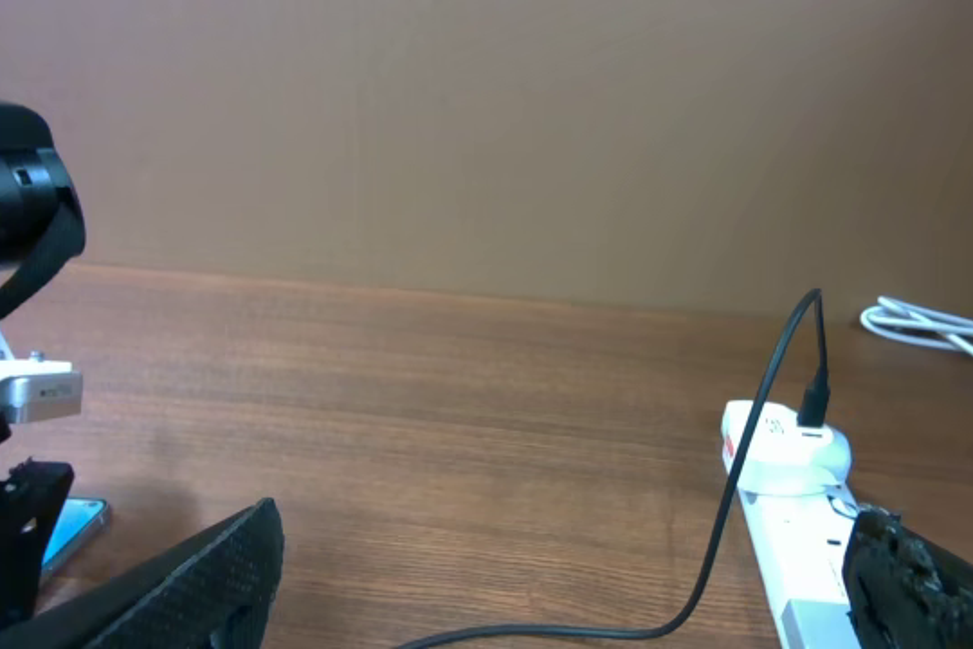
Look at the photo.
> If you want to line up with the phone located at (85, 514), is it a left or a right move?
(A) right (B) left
B
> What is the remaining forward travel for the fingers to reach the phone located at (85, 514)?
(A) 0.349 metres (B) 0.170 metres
B
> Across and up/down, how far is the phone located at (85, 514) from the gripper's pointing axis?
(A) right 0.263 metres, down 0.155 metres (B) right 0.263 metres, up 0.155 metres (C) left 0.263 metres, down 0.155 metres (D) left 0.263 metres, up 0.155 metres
C
